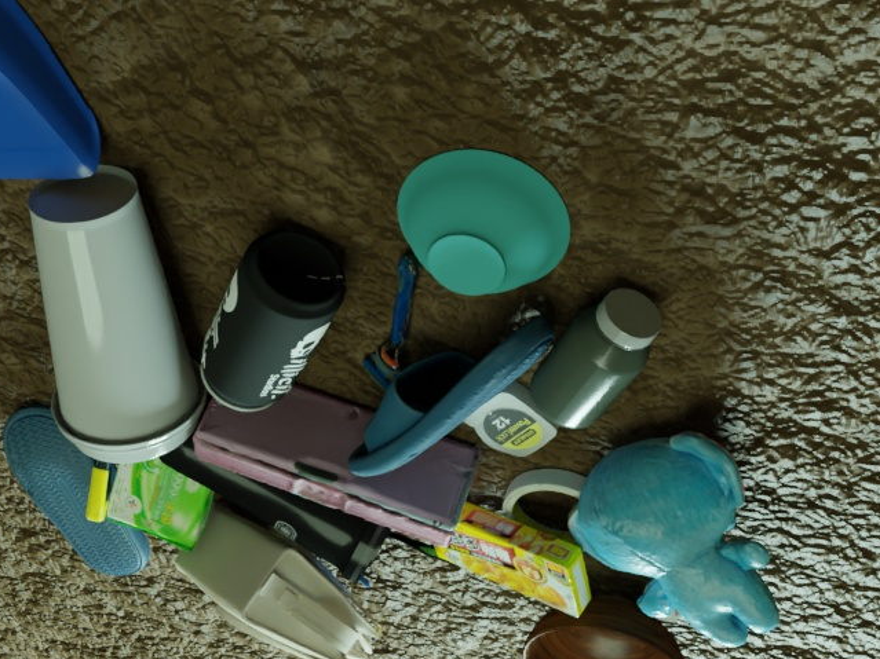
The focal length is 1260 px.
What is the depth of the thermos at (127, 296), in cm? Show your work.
Edges: (57, 180), (146, 459)
Physical size across the view ≈ 23.3 cm
Size in the image = sqrt((146 - 57)^2 + (459 - 180)^2) = 293 px
Distance from the camera = focal length * physical size / size in the image = 1260 * 23.3 / 293 = 100.2 cm
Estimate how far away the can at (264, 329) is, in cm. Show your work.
Edges: (313, 235), (228, 407)
Physical size across the view ≈ 14.8 cm
Size in the image = sqrt((313 - 228)^2 + (407 - 235)^2) = 192 px
Distance from the camera = focal length * physical size / size in the image = 1260 * 14.8 / 192 = 97.1 cm
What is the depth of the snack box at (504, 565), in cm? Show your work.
Edges: (434, 547), (583, 611)
Physical size across the view ≈ 14.2 cm
Size in the image = sqrt((583 - 434)^2 + (611 - 547)^2) = 162 px
Distance from the camera = focal length * physical size / size in the image = 1260 * 14.2 / 162 = 110.4 cm
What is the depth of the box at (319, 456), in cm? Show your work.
Edges: (206, 407), (467, 499)
Physical size across the view ≈ 23.2 cm
Size in the image = sqrt((467 - 206)^2 + (499 - 407)^2) = 277 px
Distance from the camera = focal length * physical size / size in the image = 1260 * 23.2 / 277 = 105.5 cm
